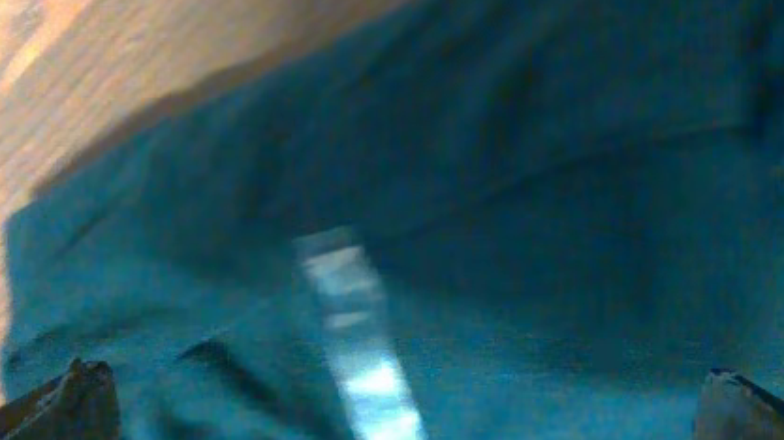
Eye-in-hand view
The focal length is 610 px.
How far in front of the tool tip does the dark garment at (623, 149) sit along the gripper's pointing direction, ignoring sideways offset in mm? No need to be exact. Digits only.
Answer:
27
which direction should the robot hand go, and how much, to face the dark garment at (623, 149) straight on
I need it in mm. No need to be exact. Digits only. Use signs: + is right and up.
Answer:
[+37, +34]
